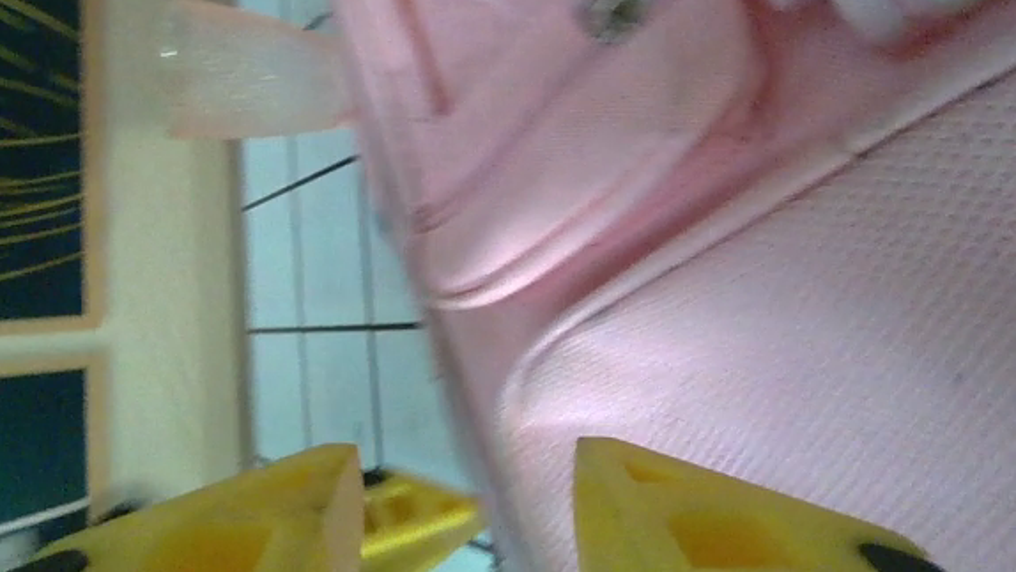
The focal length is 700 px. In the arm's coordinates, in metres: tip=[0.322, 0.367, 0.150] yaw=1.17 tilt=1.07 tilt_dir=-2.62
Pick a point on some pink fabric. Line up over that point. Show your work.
Pink fabric: pixel (770, 321)
Spot straight below the gripper: (728, 426)
Gap right in the image ~ 0.012 m
Gap up in the image ~ 0.019 m
Image right, in the arm's axes = (cos(yaw), sin(yaw)) = (cos(1.17), sin(1.17)) = (0.390, 0.921)
Image up, in the arm's axes = (-sin(yaw), cos(yaw)) = (-0.921, 0.390)
Move = gap right * image right + gap up * image up = 0.012 * (0.390, 0.921) + 0.019 * (-0.921, 0.390) = (-0.013, 0.018) m
Goal = tip + move = (0.322, 0.367) + (-0.013, 0.018) = (0.309, 0.385) m
Distance to move = sqrt((-0.013)**2 + 0.018**2) = 0.022 m
Lined up to begin with (within 0.02 m)? 0.022 >= 0.02, so no
